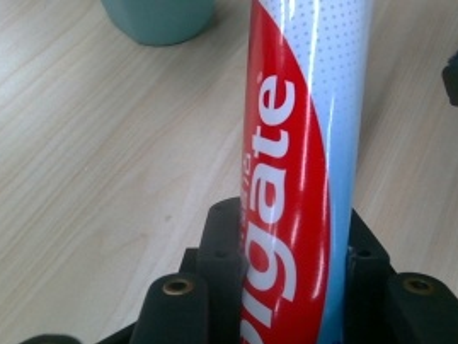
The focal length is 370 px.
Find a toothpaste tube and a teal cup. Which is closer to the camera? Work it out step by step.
Toothpaste tube: at (310, 34), depth ≈ 7.0 cm
Teal cup: at (159, 21), depth ≈ 22.4 cm
Compare the depths: 7.0 < 22.4
Closer: toothpaste tube
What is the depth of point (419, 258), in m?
0.189
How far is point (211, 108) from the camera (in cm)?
22.3
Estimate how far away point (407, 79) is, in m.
0.238
